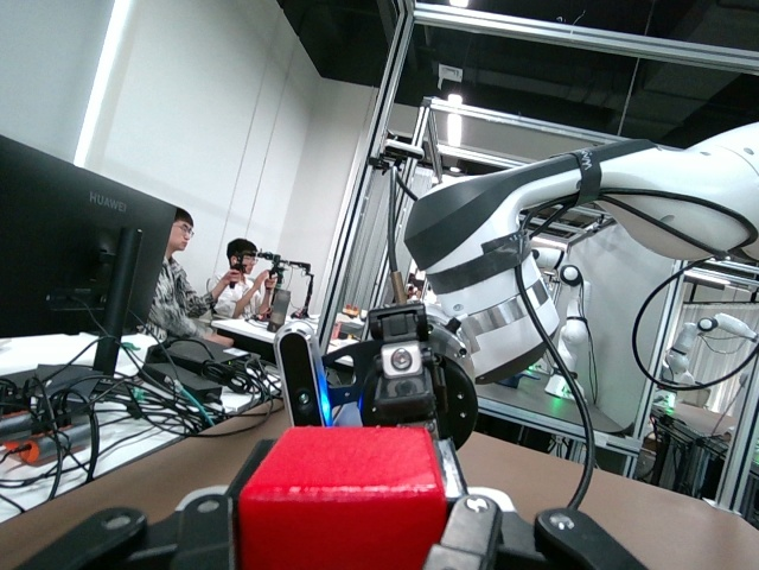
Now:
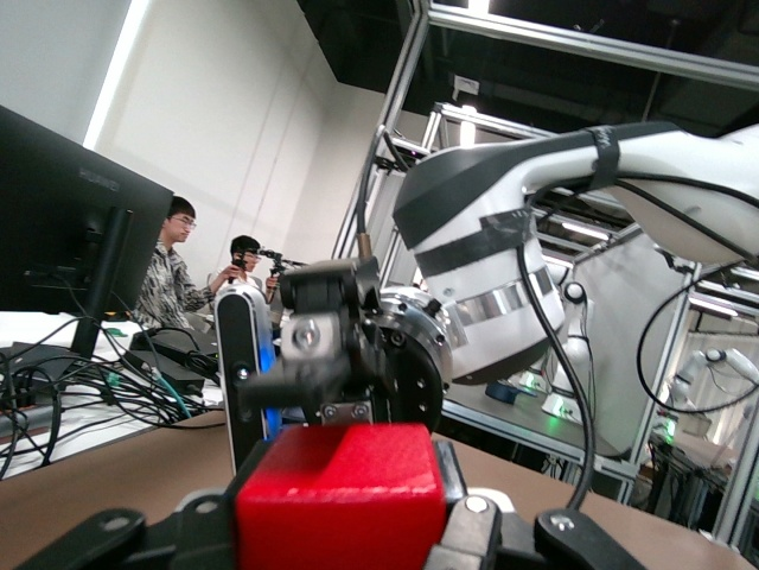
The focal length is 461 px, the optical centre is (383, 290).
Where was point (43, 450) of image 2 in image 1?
[86, 467]
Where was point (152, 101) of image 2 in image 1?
[139, 111]
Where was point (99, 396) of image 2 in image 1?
[126, 411]
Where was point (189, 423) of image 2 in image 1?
[213, 431]
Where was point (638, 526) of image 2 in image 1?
[645, 498]
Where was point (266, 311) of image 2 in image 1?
[317, 341]
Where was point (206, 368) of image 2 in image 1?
[222, 376]
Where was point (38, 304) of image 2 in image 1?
[58, 326]
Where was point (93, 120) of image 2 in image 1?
[82, 135]
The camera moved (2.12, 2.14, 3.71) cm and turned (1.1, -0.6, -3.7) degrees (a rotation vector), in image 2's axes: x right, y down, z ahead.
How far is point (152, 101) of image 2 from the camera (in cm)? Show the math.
Match in image 1: (139, 111)
Lens distortion: small
With the camera's turn undone = (139, 111) rotated by (-1.1, 0.6, 3.7) degrees = (159, 107)
Shift in x = 159 − 152 = 7 px, too small to triangulate
Depth by eye ≈ 290.7 cm
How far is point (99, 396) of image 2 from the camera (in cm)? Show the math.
Match in image 1: (126, 411)
Lens distortion: small
With the camera's turn undone = (126, 411) rotated by (-1.1, 0.6, 3.7) degrees = (124, 403)
Shift in x = 124 − 99 = 25 px
Pixels from centre = 124 − 383 = -259 px
Depth = (focal length × move right − pixels from centre × move ahead) ÷ shift = (461 × 2.12 − (-259) × 3.71) ÷ 25 = (977.32 − (-960.89)) ÷ 25 = 1938.21 ÷ 25 = 77.5 cm
